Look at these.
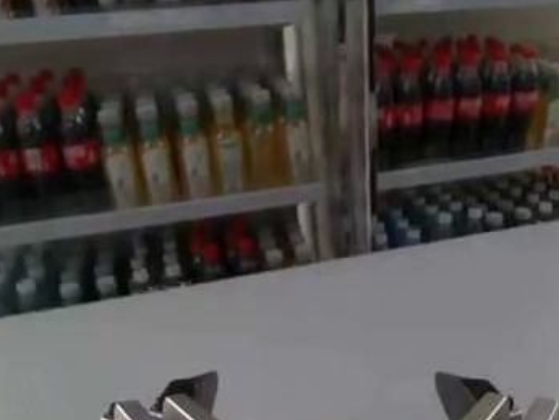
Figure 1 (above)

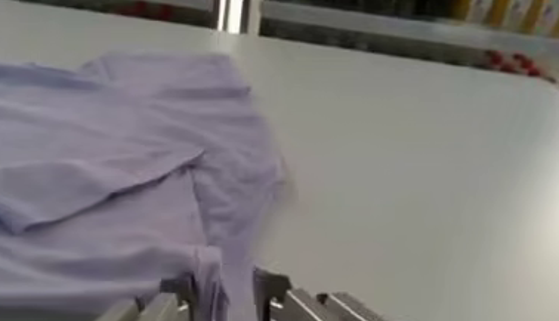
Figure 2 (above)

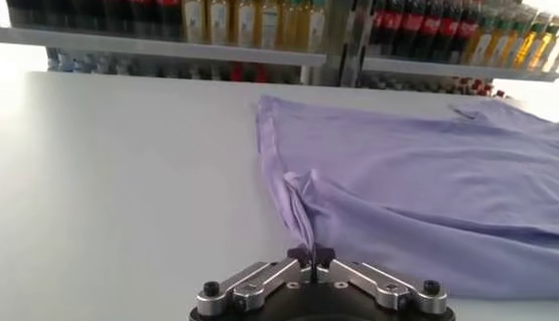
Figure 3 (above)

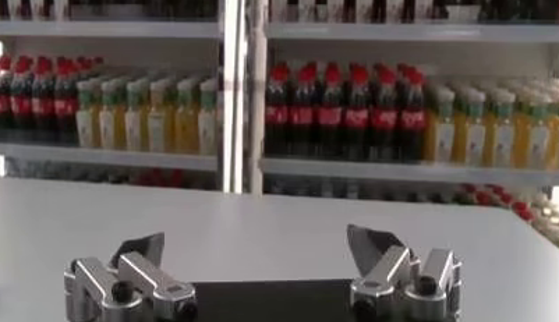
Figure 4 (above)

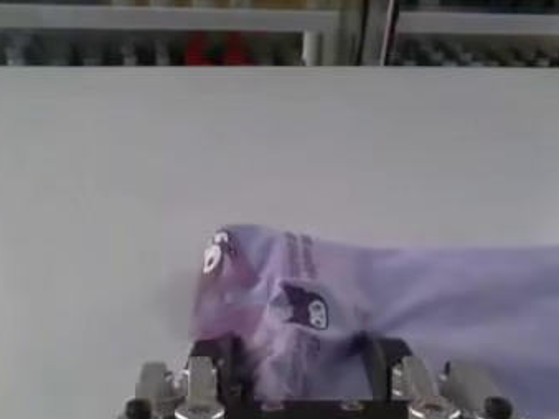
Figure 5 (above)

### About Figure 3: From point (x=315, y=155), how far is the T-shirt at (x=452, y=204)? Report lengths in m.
I get 0.143 metres.

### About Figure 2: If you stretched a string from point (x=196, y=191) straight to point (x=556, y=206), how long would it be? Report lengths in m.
Close to 0.298 metres.

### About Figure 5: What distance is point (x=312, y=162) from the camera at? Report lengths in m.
0.402 metres.

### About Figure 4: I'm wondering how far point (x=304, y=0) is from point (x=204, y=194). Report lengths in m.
Just about 0.680 metres.

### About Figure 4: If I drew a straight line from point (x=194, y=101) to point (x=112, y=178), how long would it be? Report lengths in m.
0.437 metres

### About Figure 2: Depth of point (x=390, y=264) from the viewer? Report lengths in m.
Around 0.341 metres.

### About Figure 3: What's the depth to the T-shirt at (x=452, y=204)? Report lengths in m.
Its depth is about 0.312 metres.

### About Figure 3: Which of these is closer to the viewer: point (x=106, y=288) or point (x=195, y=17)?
Point (x=106, y=288) is nearer the lens.

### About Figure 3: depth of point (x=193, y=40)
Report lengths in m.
It's roughly 0.969 metres from the lens.

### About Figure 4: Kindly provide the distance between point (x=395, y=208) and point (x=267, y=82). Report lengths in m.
0.619 metres

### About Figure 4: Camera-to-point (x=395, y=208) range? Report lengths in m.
0.708 metres.

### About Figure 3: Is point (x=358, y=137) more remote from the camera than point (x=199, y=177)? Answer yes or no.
yes

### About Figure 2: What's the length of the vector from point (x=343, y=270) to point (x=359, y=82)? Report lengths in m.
Just about 0.327 metres.

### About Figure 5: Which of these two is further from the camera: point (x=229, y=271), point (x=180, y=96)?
That's point (x=180, y=96).

